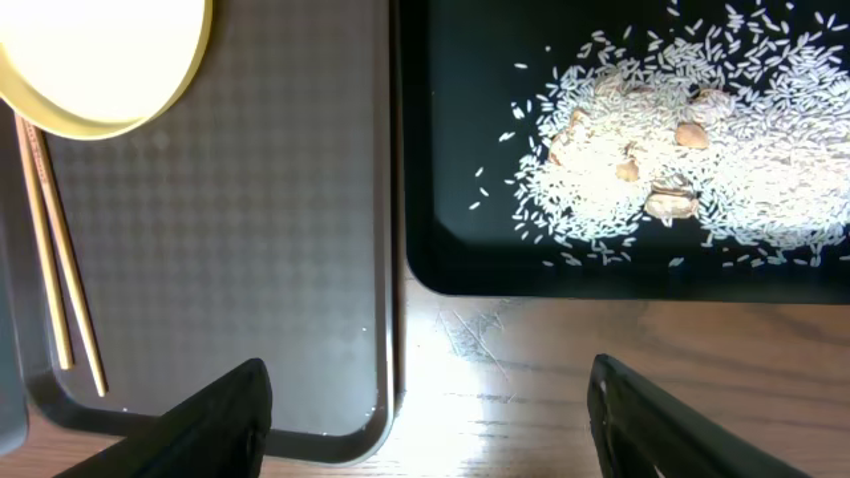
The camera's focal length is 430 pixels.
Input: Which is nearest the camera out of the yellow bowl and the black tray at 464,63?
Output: black tray
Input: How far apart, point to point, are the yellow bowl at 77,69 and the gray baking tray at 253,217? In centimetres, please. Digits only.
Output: 16.0
